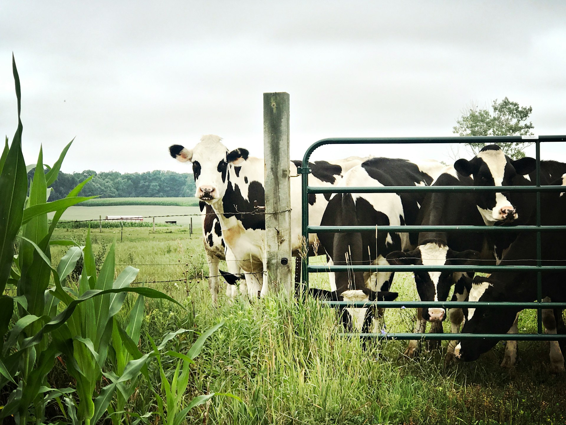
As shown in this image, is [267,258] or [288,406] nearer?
[288,406]

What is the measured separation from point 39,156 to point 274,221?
1.87 metres

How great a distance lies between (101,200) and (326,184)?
314 cm

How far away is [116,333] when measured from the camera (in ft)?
7.87

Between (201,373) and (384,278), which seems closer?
(201,373)

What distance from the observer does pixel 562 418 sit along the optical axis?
3.21m

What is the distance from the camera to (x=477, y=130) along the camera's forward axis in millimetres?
31031

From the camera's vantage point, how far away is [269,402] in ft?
9.05

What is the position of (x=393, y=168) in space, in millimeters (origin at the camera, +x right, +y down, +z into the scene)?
(1604, -637, 6543)

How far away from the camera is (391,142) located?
3.91 meters

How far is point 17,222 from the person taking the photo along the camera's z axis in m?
2.04

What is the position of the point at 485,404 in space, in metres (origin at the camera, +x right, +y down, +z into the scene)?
(1.47, 1.39, 3.29)

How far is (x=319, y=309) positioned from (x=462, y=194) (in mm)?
2707

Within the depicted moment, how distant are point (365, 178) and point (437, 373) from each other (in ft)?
9.30

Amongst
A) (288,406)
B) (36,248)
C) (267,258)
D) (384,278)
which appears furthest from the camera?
(384,278)

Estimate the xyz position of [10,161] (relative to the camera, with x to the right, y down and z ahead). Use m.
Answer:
(-1.21, -0.23, 2.02)

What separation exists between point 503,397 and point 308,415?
1779mm

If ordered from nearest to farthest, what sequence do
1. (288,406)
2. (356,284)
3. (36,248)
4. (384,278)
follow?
(36,248)
(288,406)
(356,284)
(384,278)

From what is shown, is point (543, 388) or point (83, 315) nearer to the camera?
point (83, 315)

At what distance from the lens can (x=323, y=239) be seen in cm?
588

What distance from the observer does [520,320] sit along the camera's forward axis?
6051 mm

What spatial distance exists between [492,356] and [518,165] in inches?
79.6

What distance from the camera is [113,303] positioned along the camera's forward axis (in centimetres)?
240
